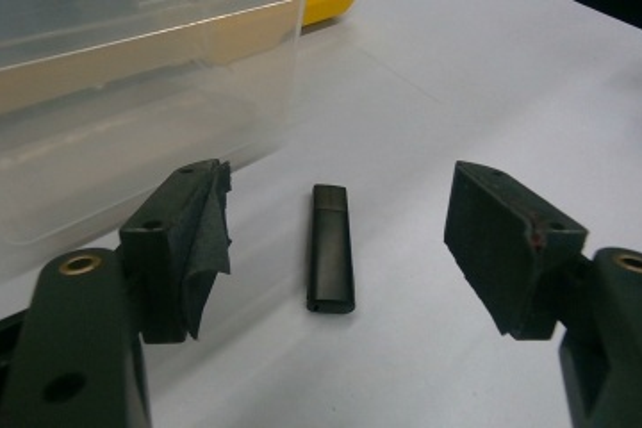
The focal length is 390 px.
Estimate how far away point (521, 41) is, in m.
0.317
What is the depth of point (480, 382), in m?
0.138
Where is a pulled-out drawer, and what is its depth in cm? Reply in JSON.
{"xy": [116, 115], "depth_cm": 19.7}
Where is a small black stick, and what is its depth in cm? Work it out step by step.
Position in the image: (332, 248)
Edge pixels: (309, 248), (350, 248)
Span in pixels = 350 - 309 = 41 px
Actual span: about 1.7 cm
Depth = focal length * actual span / span in pixels = 390 * 1.7 / 41 = 16.2 cm
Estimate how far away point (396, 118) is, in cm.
22.9
